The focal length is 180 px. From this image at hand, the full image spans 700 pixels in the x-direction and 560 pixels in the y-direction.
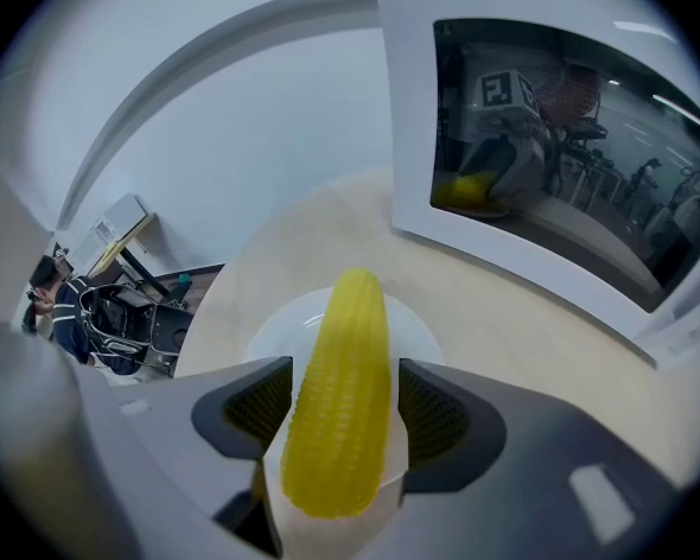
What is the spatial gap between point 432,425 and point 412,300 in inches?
4.59

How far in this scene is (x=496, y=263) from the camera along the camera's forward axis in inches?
5.99

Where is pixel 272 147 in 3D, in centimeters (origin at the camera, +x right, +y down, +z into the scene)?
(-41.4, -70.5, 77.0)

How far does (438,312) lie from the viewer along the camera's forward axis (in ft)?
0.505

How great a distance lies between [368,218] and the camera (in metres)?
0.271

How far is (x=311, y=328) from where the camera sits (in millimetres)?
149

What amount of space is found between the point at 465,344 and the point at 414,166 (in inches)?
6.59

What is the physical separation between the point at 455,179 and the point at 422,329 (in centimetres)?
13.4

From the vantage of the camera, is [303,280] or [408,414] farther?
[303,280]

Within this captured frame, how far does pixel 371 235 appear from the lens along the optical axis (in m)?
0.240

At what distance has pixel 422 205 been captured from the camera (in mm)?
171

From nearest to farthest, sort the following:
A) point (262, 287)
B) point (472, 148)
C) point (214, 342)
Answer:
point (472, 148) → point (214, 342) → point (262, 287)

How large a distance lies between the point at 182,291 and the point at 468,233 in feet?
6.934

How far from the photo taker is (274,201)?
1.008 metres

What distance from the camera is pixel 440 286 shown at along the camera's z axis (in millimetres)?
171

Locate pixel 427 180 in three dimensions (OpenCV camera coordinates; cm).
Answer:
(7.5, -9.4, 15.0)

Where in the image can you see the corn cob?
(344, 362)

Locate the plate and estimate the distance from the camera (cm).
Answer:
(279, 326), 15.3 cm

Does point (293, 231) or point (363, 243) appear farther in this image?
point (293, 231)
